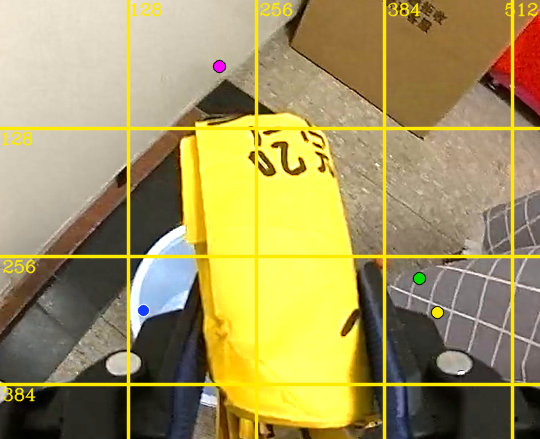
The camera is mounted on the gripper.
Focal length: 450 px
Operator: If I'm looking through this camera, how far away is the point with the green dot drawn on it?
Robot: approx. 44.1 cm
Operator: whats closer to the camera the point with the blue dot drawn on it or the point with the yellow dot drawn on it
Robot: the point with the yellow dot drawn on it
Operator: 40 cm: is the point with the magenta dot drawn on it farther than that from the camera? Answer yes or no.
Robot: yes
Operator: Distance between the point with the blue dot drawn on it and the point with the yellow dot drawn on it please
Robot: approx. 36.7 cm
